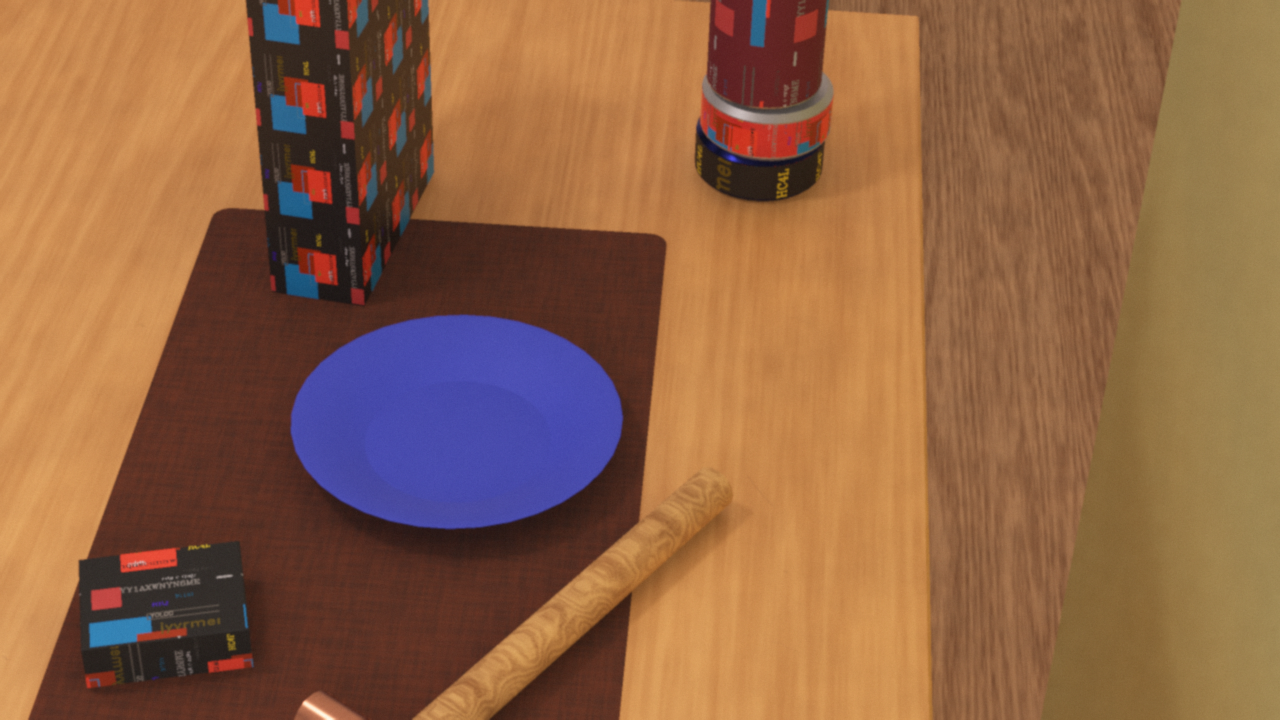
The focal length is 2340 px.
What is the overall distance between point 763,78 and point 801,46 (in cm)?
3.1

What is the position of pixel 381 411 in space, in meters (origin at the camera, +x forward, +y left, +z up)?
(1.341, 0.148, -0.030)

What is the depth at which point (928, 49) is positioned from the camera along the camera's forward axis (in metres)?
3.510

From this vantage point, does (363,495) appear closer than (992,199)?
Yes

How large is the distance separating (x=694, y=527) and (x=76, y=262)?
453 millimetres

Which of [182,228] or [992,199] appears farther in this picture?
[992,199]

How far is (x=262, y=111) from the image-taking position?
53.12 inches

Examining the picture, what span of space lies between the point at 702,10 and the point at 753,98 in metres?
0.261

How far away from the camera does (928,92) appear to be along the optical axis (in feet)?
11.205

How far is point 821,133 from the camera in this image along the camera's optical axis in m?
1.501

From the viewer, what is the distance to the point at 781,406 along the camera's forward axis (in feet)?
4.465

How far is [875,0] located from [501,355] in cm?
235.9

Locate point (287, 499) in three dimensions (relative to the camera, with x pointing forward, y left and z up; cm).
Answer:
(128.6, 19.4, -7.7)

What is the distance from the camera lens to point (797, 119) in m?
1.479

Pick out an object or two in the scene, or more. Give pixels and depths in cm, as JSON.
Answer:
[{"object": "box", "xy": [163, 614], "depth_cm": 117.5}]

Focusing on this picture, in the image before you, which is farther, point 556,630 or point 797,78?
point 797,78

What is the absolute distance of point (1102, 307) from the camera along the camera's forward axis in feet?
9.906

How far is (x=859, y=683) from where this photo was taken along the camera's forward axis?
3.905 ft
